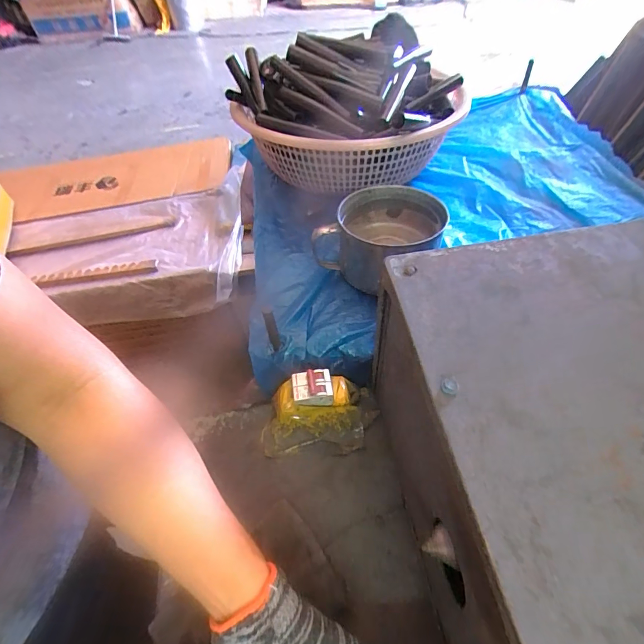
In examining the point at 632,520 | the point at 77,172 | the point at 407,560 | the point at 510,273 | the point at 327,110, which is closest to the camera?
the point at 632,520

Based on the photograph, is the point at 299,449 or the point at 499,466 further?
the point at 299,449

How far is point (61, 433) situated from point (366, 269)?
35.8 centimetres

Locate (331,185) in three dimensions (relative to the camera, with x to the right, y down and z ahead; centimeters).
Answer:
(1.7, -23.2, 64.7)

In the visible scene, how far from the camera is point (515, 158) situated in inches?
27.09

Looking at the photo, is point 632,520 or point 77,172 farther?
point 77,172

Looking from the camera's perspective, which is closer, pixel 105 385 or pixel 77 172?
pixel 105 385

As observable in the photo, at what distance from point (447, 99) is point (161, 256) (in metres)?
0.947

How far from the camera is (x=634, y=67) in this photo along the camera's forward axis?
1013 mm

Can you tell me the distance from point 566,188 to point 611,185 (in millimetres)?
72

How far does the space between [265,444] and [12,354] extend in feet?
0.957

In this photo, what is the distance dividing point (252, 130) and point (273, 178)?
4.47 inches

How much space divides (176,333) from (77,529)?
1013 millimetres

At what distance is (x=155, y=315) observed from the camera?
4.052ft

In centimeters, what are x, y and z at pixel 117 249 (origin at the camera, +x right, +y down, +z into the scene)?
(-68.1, -24.2, 127.2)

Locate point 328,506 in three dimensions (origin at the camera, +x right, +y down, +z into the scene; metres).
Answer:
(0.008, 0.205, 0.415)

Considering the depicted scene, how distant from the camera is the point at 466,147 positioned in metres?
0.767

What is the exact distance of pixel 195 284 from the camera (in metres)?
1.172

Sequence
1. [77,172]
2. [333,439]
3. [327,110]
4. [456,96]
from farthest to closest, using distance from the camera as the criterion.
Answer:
[77,172], [456,96], [327,110], [333,439]

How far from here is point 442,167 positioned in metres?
0.720

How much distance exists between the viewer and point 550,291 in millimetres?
286

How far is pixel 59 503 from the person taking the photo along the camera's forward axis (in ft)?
1.043

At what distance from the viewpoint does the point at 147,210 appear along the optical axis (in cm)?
138.1
